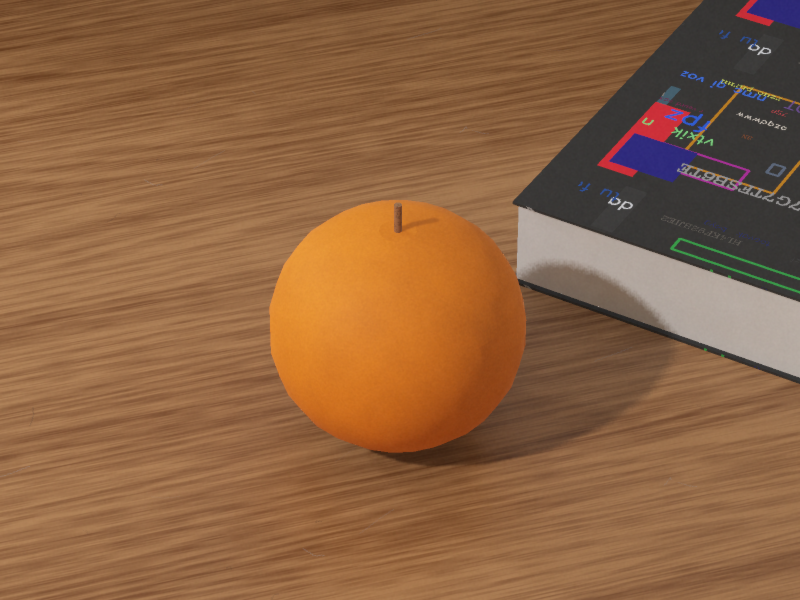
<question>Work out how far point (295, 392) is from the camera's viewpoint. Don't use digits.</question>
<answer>one thousand two millimetres</answer>
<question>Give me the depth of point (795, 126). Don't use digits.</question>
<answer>one thousand one hundred thirteen millimetres</answer>
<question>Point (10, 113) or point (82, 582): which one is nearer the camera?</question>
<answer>point (82, 582)</answer>
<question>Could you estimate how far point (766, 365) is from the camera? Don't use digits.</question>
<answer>one thousand sixty millimetres</answer>
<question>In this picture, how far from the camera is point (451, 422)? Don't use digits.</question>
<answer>nine hundred ninety-four millimetres</answer>
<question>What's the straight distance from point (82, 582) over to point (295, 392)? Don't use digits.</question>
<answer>ninety-one millimetres</answer>
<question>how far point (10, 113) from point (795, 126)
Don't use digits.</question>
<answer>two hundred ninety-four millimetres</answer>
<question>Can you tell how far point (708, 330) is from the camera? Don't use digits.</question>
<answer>one thousand sixty-five millimetres</answer>
